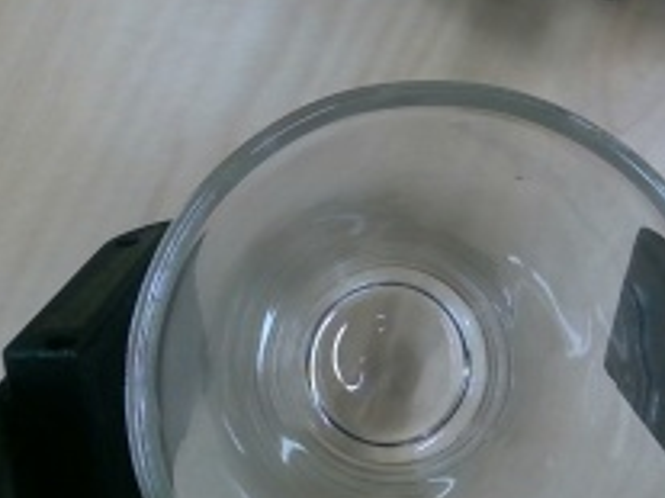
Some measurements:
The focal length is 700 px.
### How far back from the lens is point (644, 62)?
roughly 0.23 meters

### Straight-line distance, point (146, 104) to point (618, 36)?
roughly 0.16 meters

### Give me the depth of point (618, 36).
roughly 0.23 meters

